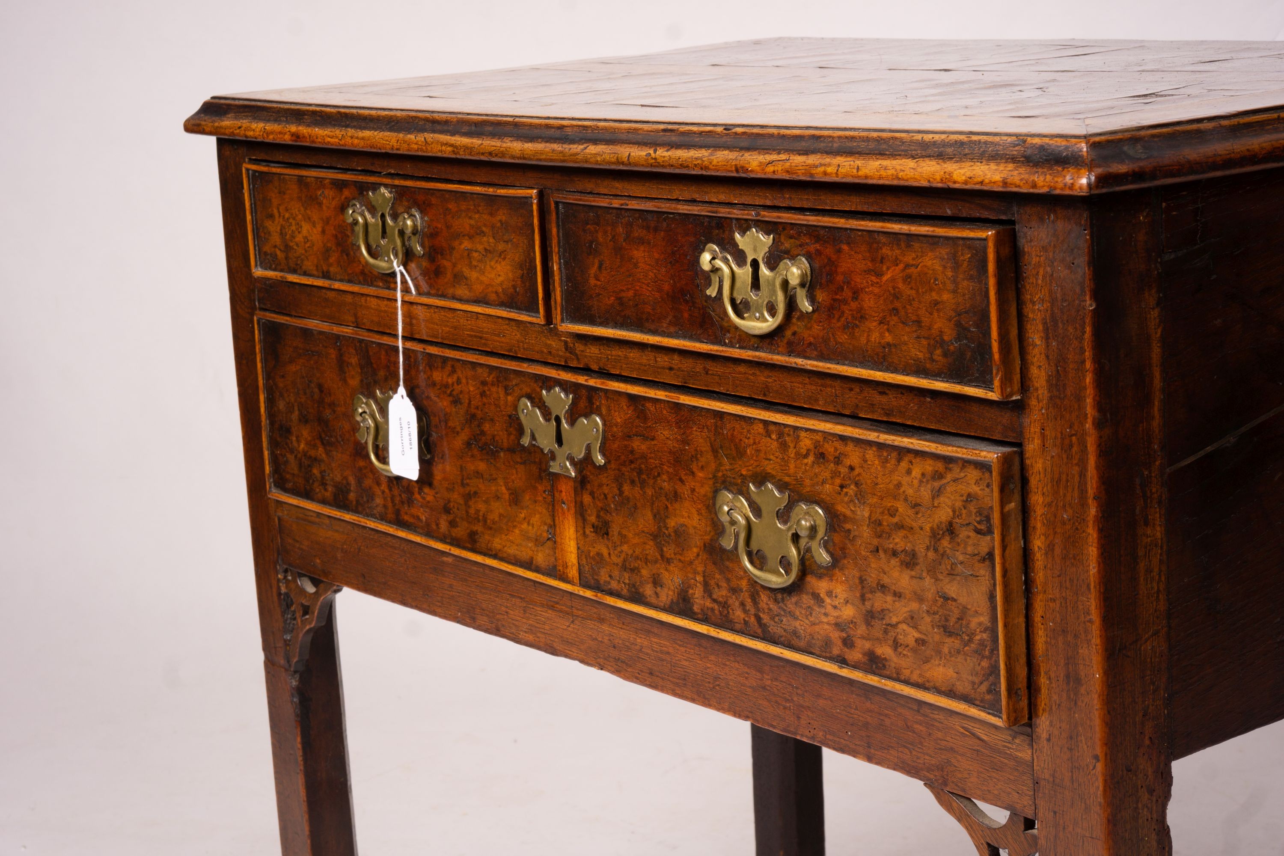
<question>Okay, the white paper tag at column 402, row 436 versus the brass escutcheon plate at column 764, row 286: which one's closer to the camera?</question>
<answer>the brass escutcheon plate</answer>
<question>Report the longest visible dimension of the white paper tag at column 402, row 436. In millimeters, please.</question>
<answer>65 millimeters</answer>
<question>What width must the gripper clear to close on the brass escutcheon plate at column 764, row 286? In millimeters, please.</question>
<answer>75 millimeters</answer>
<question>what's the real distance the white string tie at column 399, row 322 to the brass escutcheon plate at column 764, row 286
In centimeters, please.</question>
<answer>38.0 centimeters</answer>
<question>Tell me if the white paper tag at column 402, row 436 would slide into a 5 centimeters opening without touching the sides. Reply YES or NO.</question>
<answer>YES</answer>
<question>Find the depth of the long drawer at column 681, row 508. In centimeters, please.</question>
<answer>163.8 centimeters</answer>
